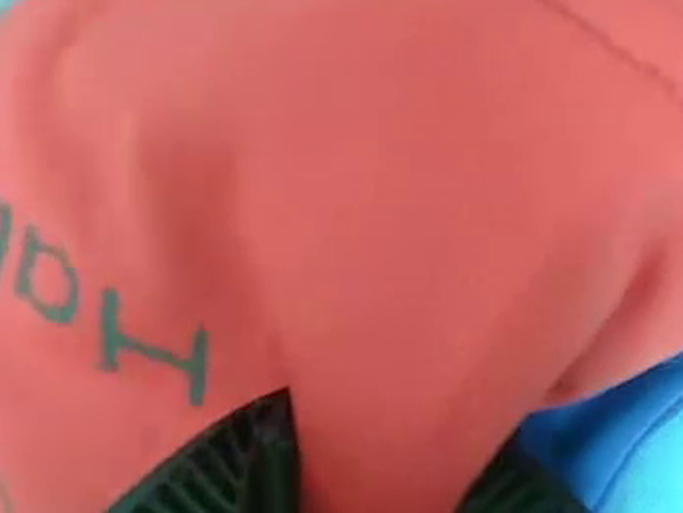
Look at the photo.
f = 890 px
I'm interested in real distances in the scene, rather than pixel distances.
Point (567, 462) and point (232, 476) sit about 3 inches from each other.
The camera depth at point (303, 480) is 5 inches.
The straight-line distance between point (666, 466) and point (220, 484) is 4 inches.
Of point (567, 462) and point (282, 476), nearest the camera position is point (282, 476).
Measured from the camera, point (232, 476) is 4 inches away.
